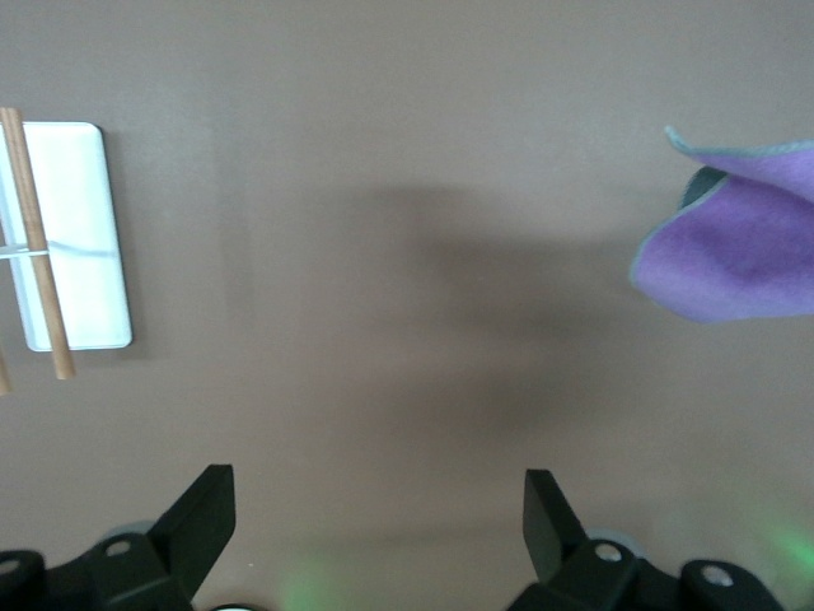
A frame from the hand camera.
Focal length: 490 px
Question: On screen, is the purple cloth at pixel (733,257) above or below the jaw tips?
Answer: Above

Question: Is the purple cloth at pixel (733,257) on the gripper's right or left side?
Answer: right

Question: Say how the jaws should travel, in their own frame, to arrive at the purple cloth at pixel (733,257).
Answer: Right: 0.210 m, then up: 0.083 m, then forward: 0.147 m

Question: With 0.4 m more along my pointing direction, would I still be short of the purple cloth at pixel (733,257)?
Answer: No

